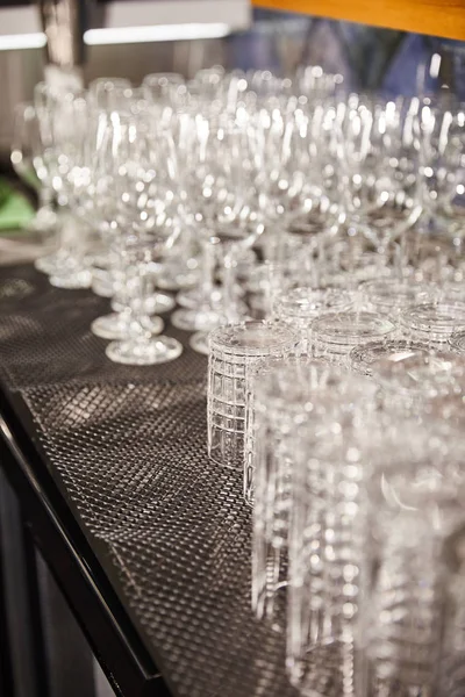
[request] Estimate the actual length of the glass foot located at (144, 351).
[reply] My estimate is 0.2 feet.
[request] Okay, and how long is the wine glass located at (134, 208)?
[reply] I make the wine glass located at (134, 208) about 0.6 feet.
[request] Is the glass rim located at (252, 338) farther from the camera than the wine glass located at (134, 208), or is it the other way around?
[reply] The wine glass is further.
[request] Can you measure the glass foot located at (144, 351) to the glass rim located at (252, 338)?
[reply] That's roughly 0.9 feet.
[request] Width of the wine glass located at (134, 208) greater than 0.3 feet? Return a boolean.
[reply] False
